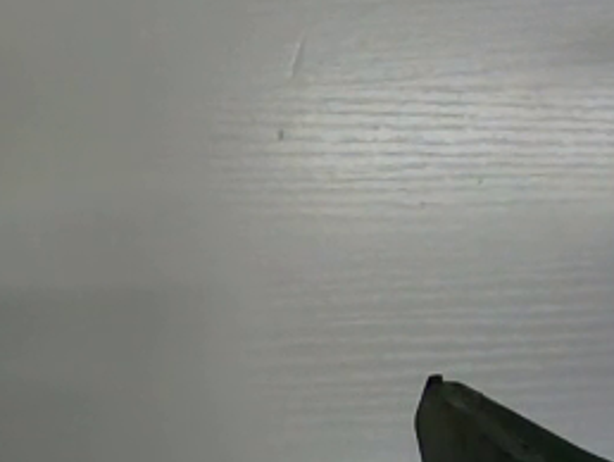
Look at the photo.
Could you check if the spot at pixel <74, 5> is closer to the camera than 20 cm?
no

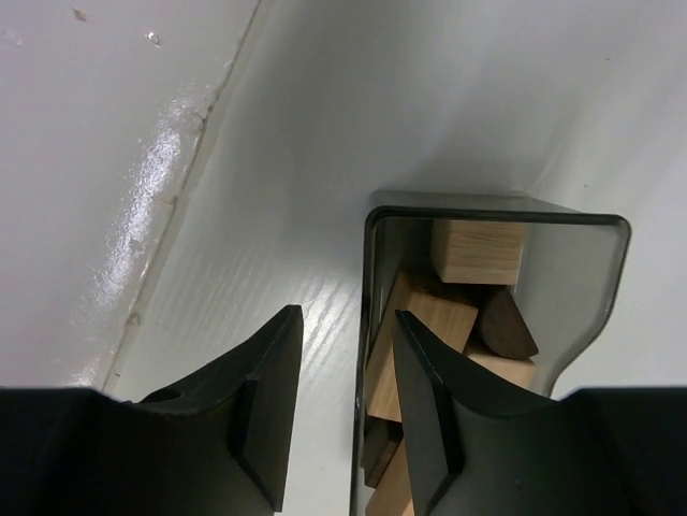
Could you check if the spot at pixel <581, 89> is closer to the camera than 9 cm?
no

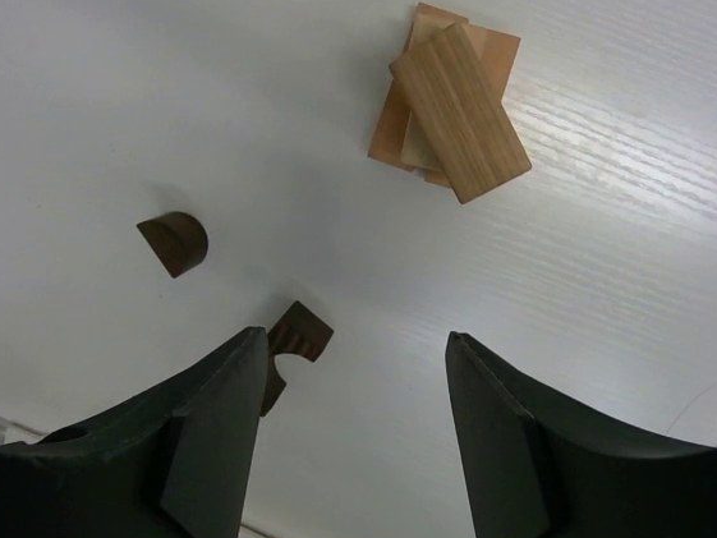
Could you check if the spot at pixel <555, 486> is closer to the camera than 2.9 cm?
no

